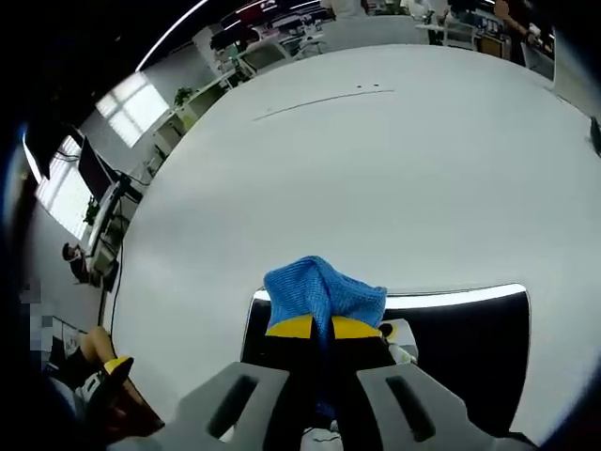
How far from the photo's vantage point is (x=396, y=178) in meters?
0.175

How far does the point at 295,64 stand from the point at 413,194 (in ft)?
2.785

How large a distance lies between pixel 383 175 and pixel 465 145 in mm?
122

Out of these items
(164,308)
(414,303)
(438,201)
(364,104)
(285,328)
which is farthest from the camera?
(364,104)

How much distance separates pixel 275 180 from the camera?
0.233 meters

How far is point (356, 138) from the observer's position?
0.225 m

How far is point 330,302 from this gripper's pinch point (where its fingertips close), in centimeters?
2.8

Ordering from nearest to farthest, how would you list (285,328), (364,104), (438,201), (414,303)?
(285,328) → (414,303) → (438,201) → (364,104)

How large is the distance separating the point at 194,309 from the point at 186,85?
4.793m

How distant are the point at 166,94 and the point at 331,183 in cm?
483.7

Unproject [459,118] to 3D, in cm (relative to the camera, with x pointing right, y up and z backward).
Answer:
(21.4, 15.8, -18.9)

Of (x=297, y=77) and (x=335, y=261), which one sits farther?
(x=297, y=77)

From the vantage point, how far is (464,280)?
0.108 m

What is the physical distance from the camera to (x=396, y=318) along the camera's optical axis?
4.43 inches

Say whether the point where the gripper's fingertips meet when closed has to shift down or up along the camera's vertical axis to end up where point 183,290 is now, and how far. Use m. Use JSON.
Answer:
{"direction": "down", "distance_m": 0.022}

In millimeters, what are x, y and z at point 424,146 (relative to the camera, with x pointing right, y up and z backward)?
(131, 94, -184)

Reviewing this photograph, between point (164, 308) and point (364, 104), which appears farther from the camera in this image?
point (364, 104)

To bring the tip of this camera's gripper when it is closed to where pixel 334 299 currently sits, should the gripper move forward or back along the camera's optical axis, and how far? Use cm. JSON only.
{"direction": "back", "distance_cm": 2.4}

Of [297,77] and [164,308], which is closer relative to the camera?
[164,308]

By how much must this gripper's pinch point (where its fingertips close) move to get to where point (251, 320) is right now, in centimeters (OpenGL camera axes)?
(-6.1, -2.2, -2.0)

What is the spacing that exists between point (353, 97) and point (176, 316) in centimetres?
43.5

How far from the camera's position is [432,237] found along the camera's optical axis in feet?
0.444

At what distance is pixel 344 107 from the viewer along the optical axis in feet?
0.913

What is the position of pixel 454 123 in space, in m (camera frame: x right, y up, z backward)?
(0.198, 0.144, -0.187)

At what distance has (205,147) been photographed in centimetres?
40.5

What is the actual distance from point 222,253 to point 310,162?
148mm

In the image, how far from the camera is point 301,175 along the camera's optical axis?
222mm
